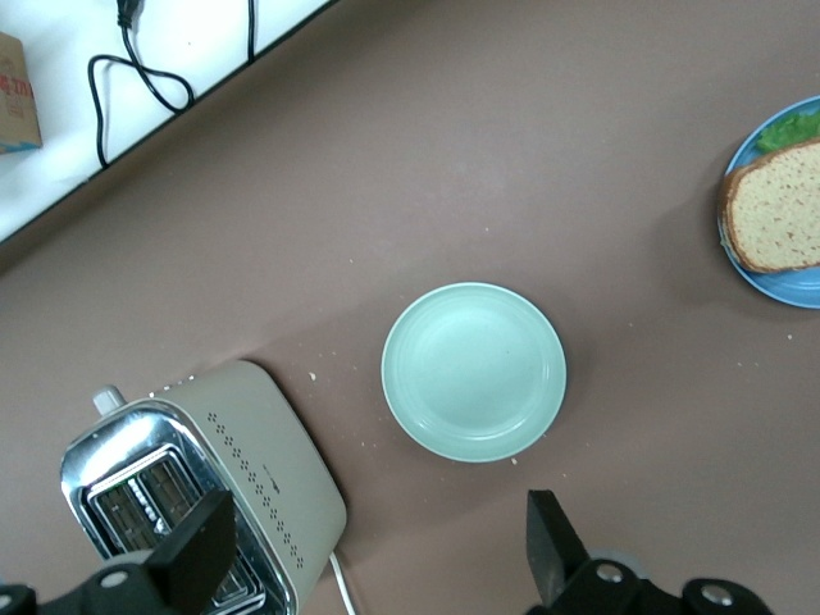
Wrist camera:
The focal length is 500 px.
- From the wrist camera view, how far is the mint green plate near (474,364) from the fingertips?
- 39.3 cm.
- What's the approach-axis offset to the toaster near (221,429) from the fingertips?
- 28.5 cm.
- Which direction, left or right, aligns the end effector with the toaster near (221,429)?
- Left.
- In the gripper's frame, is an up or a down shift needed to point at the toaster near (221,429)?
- Down.
